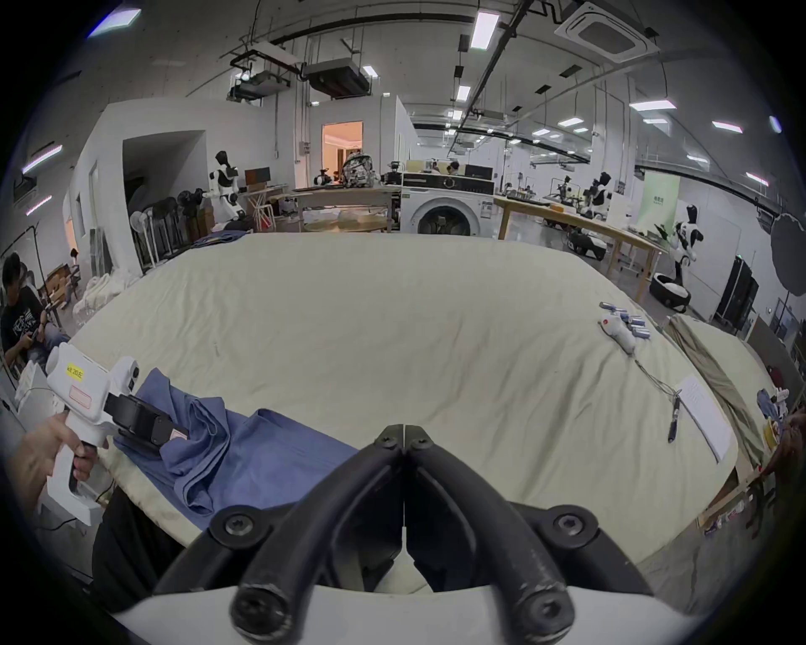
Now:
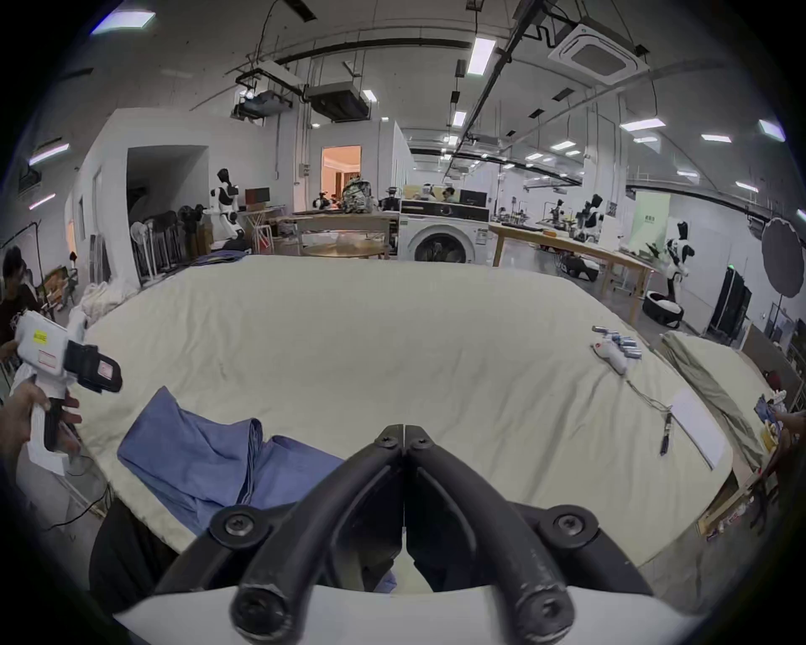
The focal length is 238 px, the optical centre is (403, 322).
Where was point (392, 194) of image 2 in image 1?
[394, 169]
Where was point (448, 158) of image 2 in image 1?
[453, 133]
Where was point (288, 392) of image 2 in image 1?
[280, 368]
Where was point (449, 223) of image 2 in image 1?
[453, 195]
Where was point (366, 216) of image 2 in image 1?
[367, 190]
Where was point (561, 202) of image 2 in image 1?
[568, 178]
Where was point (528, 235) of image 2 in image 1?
[534, 209]
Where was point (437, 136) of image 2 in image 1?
[441, 111]
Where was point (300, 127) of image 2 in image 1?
[299, 106]
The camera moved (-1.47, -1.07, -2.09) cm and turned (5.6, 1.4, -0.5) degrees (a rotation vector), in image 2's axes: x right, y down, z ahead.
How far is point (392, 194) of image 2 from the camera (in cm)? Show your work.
Match in image 1: (394, 169)
Lens distortion: too large to triangulate
Estimated depth ≈ 263.2 cm
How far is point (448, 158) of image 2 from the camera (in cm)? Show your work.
Match in image 1: (453, 133)
Lens distortion: too large to triangulate
Estimated depth ≈ 671.9 cm
